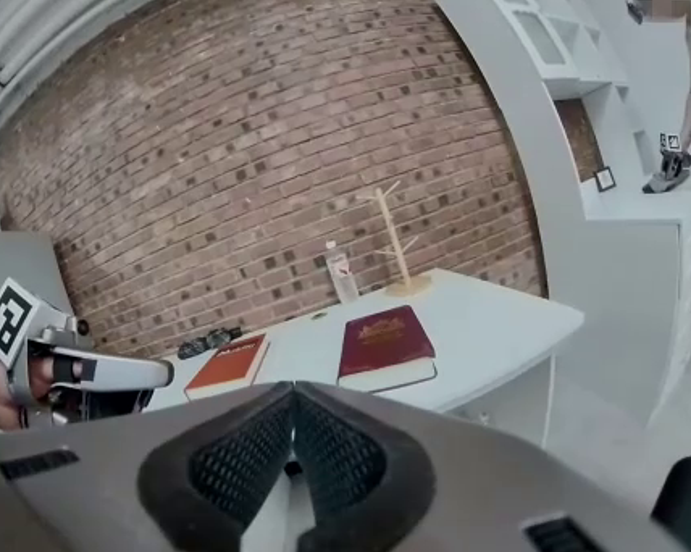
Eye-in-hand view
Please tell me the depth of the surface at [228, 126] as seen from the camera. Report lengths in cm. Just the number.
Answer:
76.4
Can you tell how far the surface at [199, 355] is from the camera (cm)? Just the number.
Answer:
76.6
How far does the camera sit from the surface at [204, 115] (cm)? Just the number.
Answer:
73.9
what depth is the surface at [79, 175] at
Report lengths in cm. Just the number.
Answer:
66.3
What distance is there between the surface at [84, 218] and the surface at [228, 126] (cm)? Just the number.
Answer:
81.1
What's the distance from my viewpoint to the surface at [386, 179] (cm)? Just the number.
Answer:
88.7
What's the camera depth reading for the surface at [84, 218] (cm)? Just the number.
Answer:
70.3
